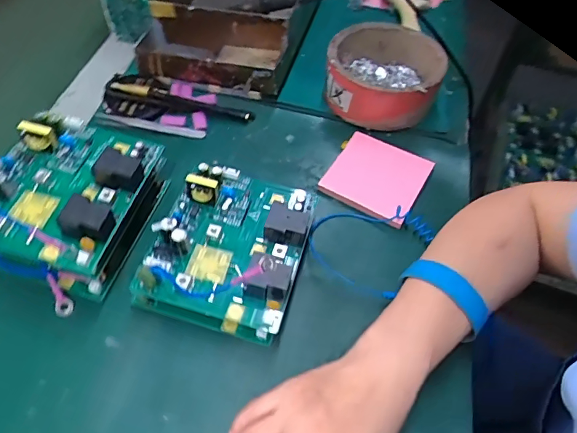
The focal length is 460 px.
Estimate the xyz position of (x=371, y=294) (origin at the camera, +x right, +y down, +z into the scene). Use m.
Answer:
(0.066, 0.062, 0.366)

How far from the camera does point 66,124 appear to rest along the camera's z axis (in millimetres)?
393

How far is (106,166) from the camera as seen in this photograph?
35.3 centimetres

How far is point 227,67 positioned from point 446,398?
14.43 inches

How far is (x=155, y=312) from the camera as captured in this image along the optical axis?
1.165ft

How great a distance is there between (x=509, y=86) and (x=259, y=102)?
862 millimetres

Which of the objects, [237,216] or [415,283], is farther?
[237,216]

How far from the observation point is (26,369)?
1.073ft

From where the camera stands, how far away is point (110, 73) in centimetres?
50.1

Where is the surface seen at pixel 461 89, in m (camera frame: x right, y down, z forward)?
(0.199, -0.146, 0.530)

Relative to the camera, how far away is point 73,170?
0.38 meters

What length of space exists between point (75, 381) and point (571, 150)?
1.14m

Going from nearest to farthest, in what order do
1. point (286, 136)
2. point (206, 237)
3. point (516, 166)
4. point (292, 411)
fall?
point (292, 411) → point (206, 237) → point (286, 136) → point (516, 166)

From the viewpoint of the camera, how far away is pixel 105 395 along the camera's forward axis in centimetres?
32.3

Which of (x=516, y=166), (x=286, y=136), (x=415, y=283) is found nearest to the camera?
(x=415, y=283)

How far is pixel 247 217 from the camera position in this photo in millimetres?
383

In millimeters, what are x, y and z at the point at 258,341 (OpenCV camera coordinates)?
(-22, 94, 347)

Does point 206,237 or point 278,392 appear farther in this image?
point 206,237

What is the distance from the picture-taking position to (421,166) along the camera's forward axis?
0.47 m

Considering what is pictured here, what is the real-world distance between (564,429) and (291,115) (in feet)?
1.20

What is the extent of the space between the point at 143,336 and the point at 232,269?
84mm

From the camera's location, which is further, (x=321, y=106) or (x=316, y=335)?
(x=321, y=106)

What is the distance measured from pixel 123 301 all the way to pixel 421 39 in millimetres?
436
